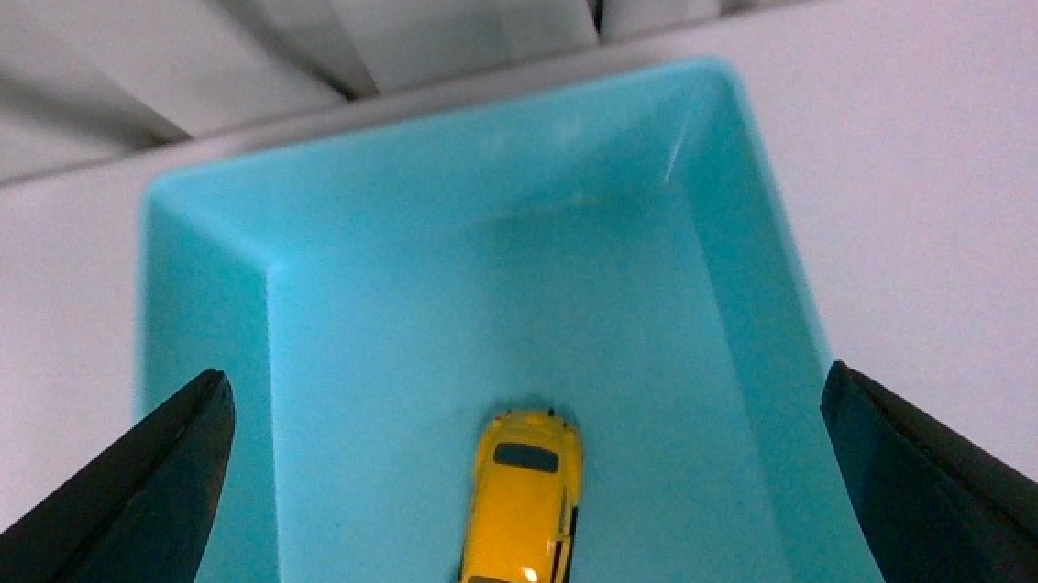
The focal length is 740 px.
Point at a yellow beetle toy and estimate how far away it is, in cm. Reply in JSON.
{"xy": [523, 527], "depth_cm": 28.6}
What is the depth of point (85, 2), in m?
0.28
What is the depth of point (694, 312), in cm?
34.7
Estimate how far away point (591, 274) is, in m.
0.36
